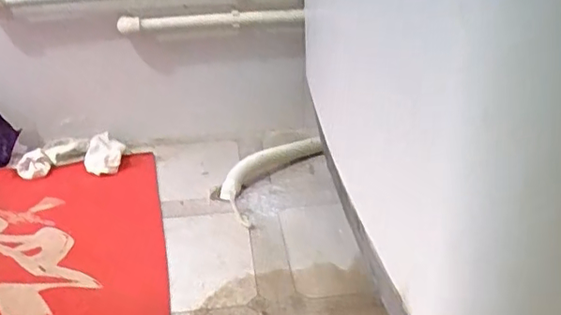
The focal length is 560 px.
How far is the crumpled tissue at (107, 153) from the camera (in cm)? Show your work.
Edge pixels: (107, 131), (93, 174)
True span ≈ 9.6 cm
Span in the image = √((107 - 93)² + (174 - 131)²) = 45 px
Depth = focal length × true span / span in the image = 560 × 9.6 / 45 = 119.5 cm
